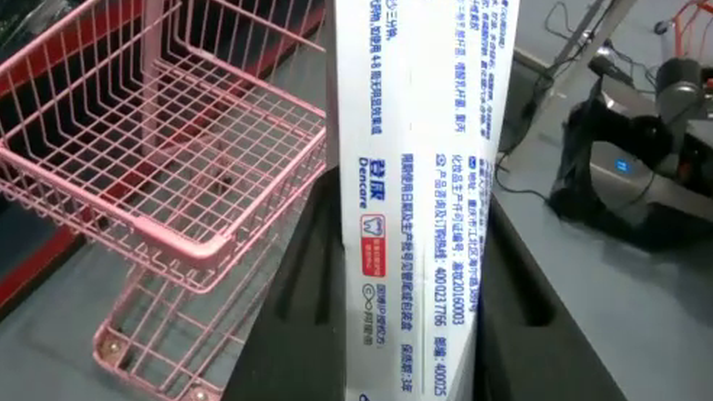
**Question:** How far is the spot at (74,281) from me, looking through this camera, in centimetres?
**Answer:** 107.6 centimetres

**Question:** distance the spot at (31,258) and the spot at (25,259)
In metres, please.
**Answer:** 0.010 metres

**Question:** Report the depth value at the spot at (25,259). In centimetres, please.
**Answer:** 101.2 centimetres

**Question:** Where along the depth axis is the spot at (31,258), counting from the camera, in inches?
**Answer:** 40.1 inches

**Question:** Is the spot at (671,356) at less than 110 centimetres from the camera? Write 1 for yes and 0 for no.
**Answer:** 0

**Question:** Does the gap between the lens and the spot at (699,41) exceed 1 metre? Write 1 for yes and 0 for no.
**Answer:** 1

